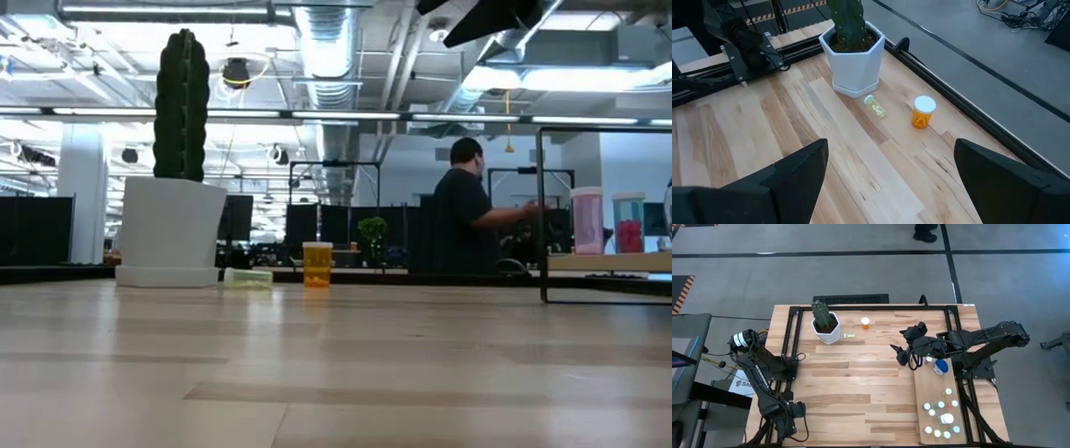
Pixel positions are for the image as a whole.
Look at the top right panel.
**Question:** Along the direction of approach, how far does the yellow-green vial at pixel column 875, row 106 lie ahead of the tips?
**Answer:** Roughly 37.8 centimetres

**Question:** fingers to the orange bottle at pixel column 922, row 112 how far
**Answer:** Roughly 31.9 centimetres

**Question:** Lateral offset, tool tip to the yellow-green vial at pixel column 875, row 106?
**Answer:** 0.8 centimetres to the left

